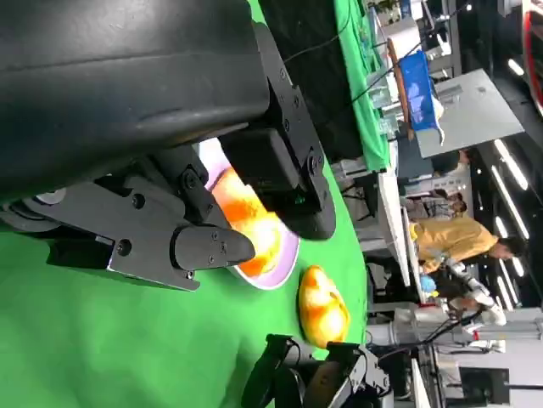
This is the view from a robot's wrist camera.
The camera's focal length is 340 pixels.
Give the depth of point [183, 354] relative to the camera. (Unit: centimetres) It's 23 cm away.
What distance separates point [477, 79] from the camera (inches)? Point [477, 79] sits about 62 in away.
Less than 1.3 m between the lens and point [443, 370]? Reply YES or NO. NO
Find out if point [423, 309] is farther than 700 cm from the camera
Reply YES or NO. NO
